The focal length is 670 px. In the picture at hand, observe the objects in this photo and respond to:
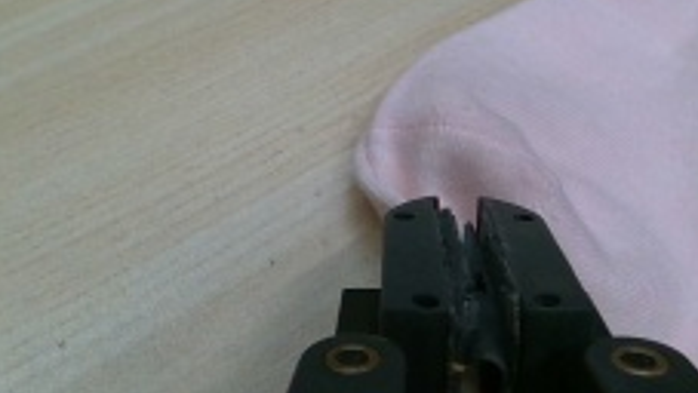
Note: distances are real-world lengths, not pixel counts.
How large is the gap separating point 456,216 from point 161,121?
6.0 centimetres

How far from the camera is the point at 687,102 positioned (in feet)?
0.464

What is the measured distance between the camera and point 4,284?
108 mm

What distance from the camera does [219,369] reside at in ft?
0.342

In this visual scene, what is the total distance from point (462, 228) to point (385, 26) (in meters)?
0.064

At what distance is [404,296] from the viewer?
0.073 metres

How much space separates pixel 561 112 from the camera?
0.425 feet

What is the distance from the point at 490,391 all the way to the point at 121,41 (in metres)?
0.102

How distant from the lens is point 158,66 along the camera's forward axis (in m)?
0.136

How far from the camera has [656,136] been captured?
0.136m

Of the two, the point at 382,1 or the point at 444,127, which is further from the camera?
the point at 382,1

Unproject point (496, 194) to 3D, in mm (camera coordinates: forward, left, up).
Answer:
(102, -23, 0)

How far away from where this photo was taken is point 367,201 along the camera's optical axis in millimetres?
117

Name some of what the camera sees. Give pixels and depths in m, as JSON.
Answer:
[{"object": "pink sock", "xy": [687, 133], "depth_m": 0.138}]

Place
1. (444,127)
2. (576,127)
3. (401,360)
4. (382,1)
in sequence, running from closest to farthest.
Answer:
(401,360) < (444,127) < (576,127) < (382,1)

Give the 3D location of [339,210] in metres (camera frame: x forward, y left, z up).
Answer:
(0.122, 0.001, -0.003)

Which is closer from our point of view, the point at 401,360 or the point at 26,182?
the point at 401,360
